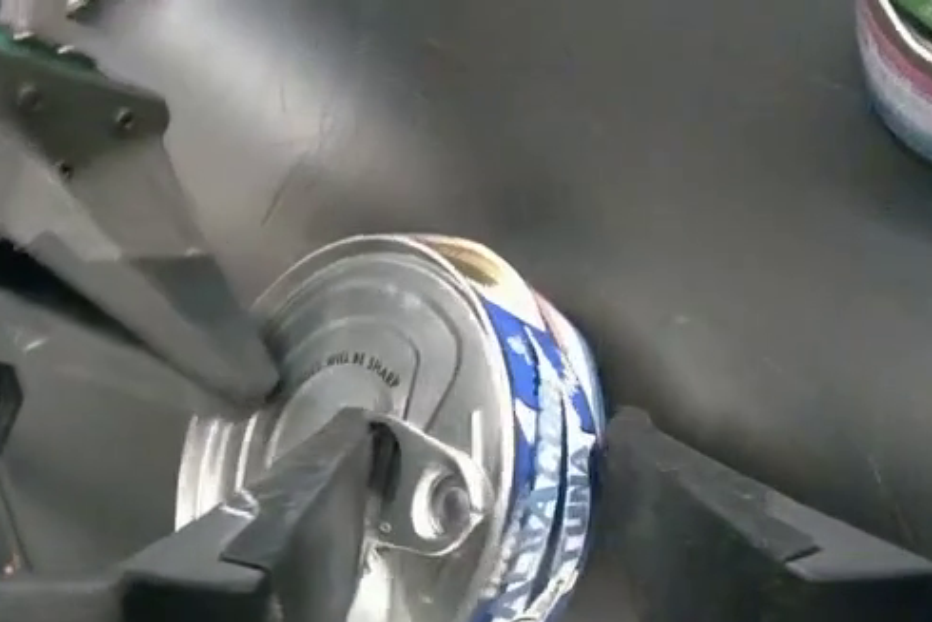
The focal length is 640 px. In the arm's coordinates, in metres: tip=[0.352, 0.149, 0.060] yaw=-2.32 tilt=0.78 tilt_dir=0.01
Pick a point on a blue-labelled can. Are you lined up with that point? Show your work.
Blue-labelled can: pixel (459, 474)
Going straight down, the gripper lands at: (505, 449)
Error right in the image ≈ -0.003 m
Error up in the image ≈ -0.004 m
Image right, in the arm's axes = (cos(yaw), sin(yaw)) = (cos(-2.32), sin(-2.32)) = (-0.681, -0.732)
Image up, in the arm's axes = (-sin(yaw), cos(yaw)) = (0.732, -0.681)
Move = error right · image right + error up · image up = -0.003 · (-0.681, -0.732) + (-0.004) · (0.732, -0.681) = (-0.001, 0.005) m
New position = tip + move = (0.352, 0.149) + (-0.001, 0.005) = (0.351, 0.154) m
Distance to move = √((-0.001)² + 0.005²) = 0.005 m
Lined up (within 0.02 m)? 0.005 < 0.02, so yes
